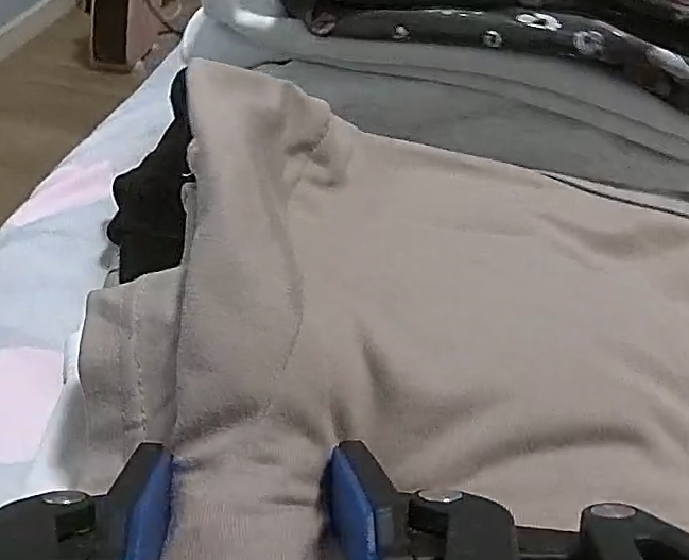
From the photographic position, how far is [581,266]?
0.708 ft

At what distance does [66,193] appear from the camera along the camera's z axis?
458mm

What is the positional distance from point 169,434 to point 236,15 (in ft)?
0.820

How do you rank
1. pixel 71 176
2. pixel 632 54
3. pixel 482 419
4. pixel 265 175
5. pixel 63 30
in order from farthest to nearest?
pixel 63 30
pixel 71 176
pixel 632 54
pixel 265 175
pixel 482 419

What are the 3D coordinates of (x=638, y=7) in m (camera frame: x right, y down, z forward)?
(0.136, -0.122, 0.327)

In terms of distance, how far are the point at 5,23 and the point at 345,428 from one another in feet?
5.851

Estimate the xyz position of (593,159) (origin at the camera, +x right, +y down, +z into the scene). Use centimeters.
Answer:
(11.6, -5.5, 35.0)

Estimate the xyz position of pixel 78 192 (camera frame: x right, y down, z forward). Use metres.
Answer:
(-0.161, -0.053, 0.458)

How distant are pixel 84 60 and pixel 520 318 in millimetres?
1716

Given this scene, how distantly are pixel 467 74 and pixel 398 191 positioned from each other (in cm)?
13.9

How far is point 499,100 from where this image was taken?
34.3 cm

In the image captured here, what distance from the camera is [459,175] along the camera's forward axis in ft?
0.778

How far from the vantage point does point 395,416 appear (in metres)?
0.158

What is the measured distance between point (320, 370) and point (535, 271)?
8.4cm

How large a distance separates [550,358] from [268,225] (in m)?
0.071

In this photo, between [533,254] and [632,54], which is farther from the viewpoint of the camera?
[632,54]

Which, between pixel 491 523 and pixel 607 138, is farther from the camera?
pixel 607 138

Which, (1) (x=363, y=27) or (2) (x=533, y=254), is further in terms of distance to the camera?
(1) (x=363, y=27)

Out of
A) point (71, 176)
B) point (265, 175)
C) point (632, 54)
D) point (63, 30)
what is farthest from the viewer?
point (63, 30)

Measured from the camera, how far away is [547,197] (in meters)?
0.239

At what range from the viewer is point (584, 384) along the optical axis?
0.561ft

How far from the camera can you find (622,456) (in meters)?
0.164

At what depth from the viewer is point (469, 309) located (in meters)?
0.187
